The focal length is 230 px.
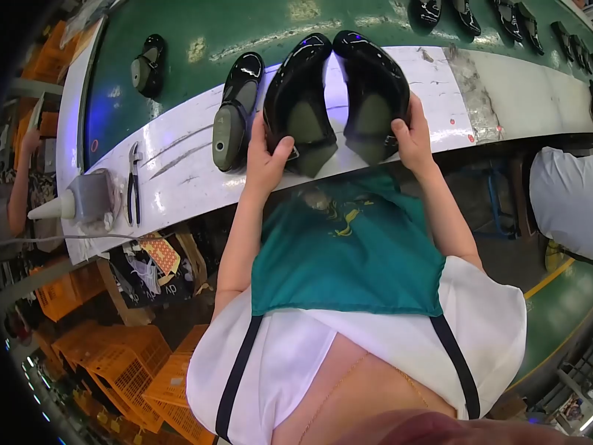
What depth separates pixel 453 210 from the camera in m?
0.296

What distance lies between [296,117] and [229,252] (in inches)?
9.96

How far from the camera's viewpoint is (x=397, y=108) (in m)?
0.231

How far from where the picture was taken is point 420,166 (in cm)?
29.2

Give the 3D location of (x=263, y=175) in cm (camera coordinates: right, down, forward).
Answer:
(-4.8, -6.7, 32.1)

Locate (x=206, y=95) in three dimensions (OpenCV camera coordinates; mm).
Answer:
(-199, -259, 393)

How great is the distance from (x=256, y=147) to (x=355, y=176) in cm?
32.4

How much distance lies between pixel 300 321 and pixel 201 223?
752 mm

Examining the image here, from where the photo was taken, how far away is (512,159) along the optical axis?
0.589 metres

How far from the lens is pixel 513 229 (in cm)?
63.1

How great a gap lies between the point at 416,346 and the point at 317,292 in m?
0.117

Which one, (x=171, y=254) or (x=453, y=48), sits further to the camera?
(x=171, y=254)

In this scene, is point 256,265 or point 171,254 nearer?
point 256,265

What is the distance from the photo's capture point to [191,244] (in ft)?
2.381

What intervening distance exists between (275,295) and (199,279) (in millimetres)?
578

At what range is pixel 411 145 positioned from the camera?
10.51 inches

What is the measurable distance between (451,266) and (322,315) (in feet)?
0.665

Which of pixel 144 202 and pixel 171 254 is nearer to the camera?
pixel 144 202

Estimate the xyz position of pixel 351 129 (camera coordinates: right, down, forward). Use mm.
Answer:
(70, -123, 277)

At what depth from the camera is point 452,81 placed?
329mm

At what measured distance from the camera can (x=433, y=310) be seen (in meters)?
0.182
